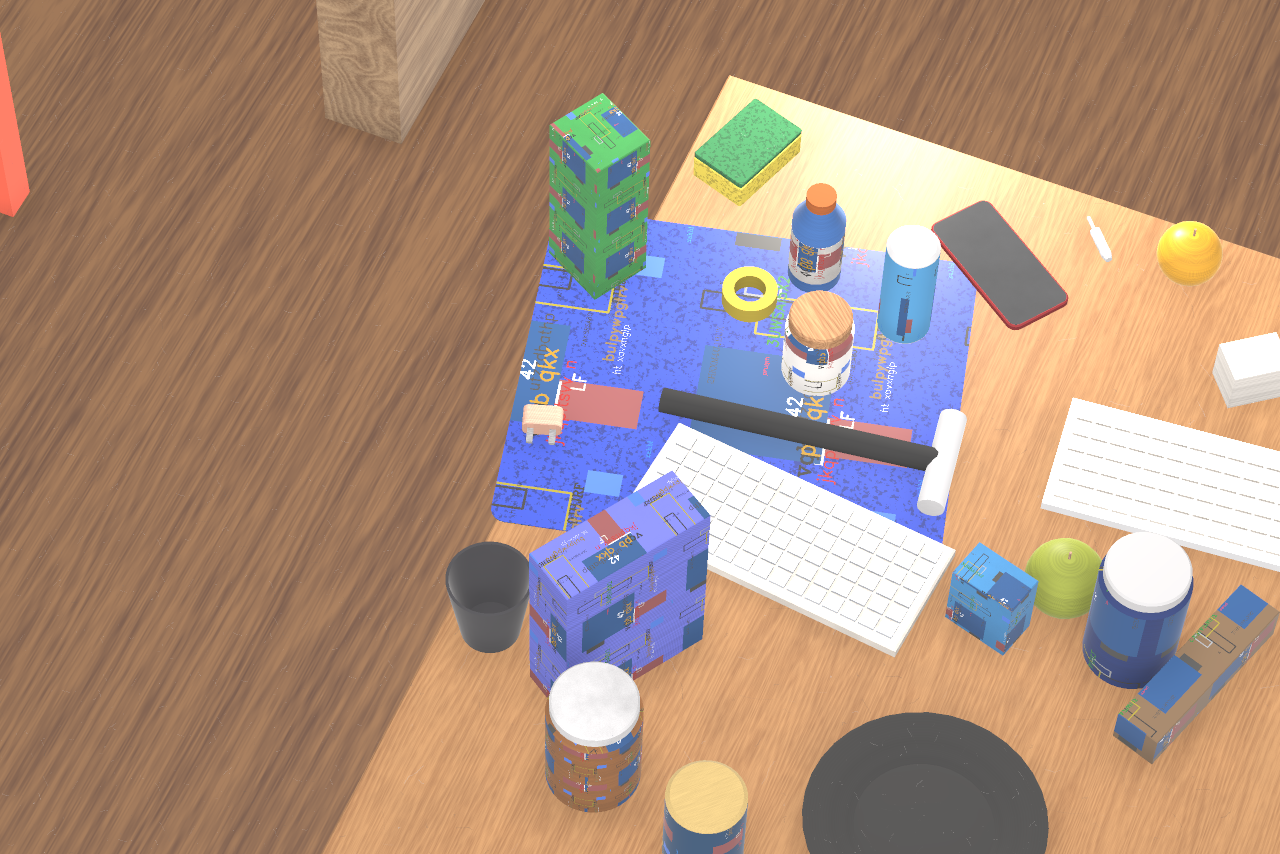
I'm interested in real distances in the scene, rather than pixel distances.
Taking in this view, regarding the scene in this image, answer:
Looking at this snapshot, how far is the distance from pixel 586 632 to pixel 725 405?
14.68 inches

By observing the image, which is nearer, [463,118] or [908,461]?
[908,461]

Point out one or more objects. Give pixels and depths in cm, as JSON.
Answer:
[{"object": "can", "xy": [705, 810], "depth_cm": 331.0}]

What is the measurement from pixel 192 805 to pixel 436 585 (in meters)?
0.413

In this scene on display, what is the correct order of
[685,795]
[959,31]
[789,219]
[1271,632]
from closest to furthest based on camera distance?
[685,795]
[1271,632]
[789,219]
[959,31]

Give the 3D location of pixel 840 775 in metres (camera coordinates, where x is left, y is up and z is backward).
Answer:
(-0.185, -0.321, -3.445)

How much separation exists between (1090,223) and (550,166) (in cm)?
56.9

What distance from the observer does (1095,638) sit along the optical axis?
348.0 centimetres

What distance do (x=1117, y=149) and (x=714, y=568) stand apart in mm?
1596

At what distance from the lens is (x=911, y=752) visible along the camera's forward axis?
11.368 feet

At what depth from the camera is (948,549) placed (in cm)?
358.2

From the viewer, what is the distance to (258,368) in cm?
474.7

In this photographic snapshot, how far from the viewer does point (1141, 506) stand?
3.613m

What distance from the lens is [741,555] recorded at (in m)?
3.570

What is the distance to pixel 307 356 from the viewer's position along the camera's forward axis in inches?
187.37

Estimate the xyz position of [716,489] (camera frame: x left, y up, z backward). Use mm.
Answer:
(-74, -60, -3612)

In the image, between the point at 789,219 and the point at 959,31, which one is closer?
the point at 789,219

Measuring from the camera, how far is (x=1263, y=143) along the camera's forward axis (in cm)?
498.7
